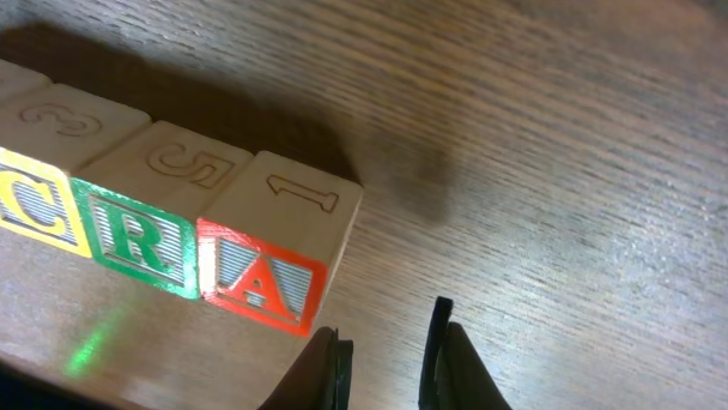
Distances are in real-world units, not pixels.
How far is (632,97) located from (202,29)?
0.303ft

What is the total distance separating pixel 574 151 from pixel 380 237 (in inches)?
2.14

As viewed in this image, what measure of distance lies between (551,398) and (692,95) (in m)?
0.113

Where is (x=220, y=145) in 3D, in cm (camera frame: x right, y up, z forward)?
(-3.8, 1.6, 10.3)

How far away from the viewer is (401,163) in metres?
0.097

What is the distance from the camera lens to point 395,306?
129 millimetres

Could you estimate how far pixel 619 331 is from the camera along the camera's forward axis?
11.2cm

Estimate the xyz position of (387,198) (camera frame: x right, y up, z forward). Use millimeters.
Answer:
(6, 2, 104)

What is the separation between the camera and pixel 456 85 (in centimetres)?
8.3

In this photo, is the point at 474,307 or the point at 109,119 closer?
the point at 109,119

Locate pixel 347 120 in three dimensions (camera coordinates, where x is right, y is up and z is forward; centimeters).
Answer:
(-0.4, 2.0, 9.3)

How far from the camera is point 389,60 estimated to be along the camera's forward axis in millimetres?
83

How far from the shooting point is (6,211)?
9.8 cm

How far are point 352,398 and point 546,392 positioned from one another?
0.267 ft

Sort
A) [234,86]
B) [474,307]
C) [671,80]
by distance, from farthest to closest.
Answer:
[474,307] > [234,86] > [671,80]

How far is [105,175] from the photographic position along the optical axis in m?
0.086

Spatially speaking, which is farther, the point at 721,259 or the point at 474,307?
the point at 474,307

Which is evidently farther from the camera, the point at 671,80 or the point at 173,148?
the point at 173,148

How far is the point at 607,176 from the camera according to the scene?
0.086m

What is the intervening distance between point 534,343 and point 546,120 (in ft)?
0.251

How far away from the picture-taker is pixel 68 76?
0.344 ft

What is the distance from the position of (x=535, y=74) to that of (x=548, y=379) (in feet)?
0.351

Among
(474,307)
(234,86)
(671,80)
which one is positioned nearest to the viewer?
(671,80)
